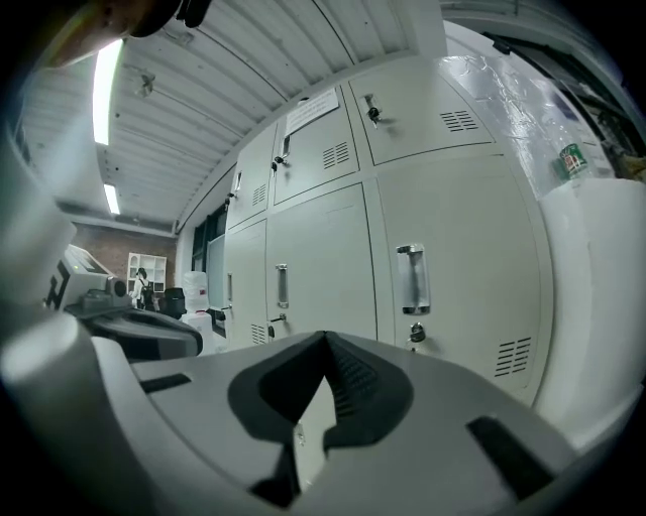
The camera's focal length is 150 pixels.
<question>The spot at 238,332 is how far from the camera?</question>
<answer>46.8cm</answer>
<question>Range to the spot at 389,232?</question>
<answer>25.4cm</answer>
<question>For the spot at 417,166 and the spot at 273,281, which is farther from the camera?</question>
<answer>the spot at 273,281</answer>
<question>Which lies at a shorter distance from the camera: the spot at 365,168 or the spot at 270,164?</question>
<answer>the spot at 365,168</answer>
